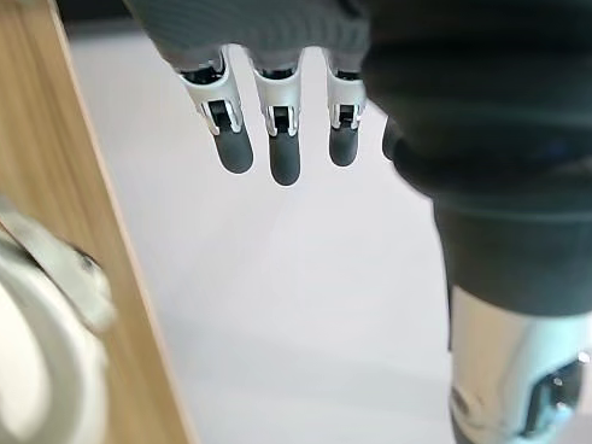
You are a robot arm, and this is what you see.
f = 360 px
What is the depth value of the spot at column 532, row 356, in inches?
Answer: That's 2in.
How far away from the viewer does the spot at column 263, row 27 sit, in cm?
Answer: It's about 7cm away.
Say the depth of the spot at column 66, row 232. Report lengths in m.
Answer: 0.16m or so.
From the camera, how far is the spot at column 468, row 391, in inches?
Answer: Roughly 3in.
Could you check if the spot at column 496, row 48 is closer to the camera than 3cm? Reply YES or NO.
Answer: NO
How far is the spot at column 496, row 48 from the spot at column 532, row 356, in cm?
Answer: Looks like 5cm.
